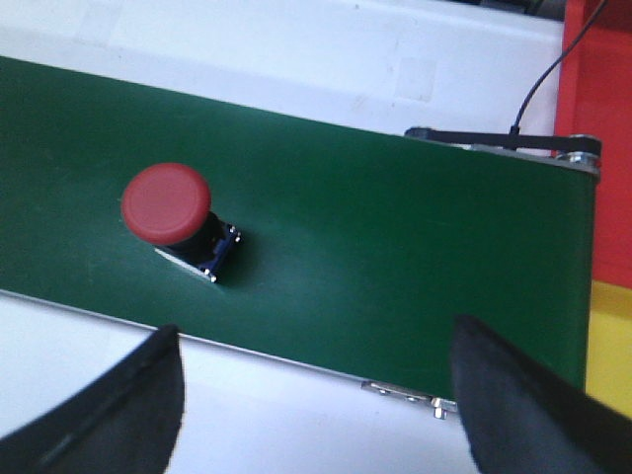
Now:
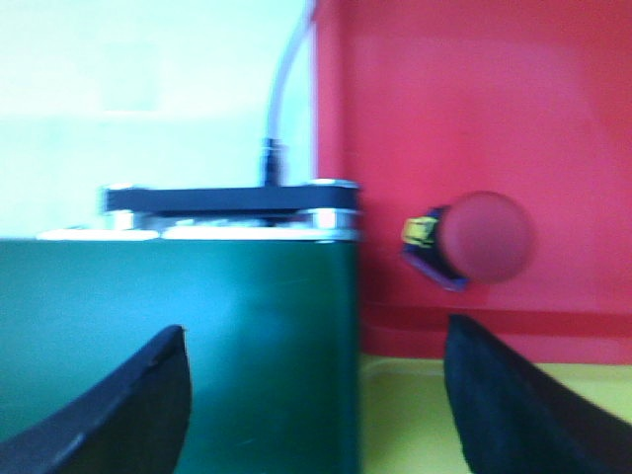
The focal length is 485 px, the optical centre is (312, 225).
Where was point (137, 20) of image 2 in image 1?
[421, 41]
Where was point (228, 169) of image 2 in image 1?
hidden
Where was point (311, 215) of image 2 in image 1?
[570, 154]
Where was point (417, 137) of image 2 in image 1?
[618, 147]
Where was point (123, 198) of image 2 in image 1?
[426, 132]
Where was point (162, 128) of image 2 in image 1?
[428, 110]
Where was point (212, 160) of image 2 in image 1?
hidden
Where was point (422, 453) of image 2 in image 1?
[609, 377]
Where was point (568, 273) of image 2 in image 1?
out of view
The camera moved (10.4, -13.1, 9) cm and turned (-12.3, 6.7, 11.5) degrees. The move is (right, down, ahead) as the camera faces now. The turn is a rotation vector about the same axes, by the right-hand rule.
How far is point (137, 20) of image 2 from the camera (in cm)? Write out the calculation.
In image 1: (421, 41)
Lens distortion: small
Corrected for the turn = (421, 41) rotated by (12.3, -6.7, -11.5) degrees = (319, -101)
Parallax in x = 319 - 137 = 182 px
Pixels from centre = 319 - 312 = 7 px
Depth = (focal length * move right - pixels from centre * move ahead) / parallax = (485 * 10.4 - 7 * 9) / 182 = (5044 - 63) / 182 = 4981 / 182 = 27.4 cm
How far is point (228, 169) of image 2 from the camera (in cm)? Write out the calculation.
In image 1: hidden, so can't triangulate
Depth by eye ~ 27.5 cm
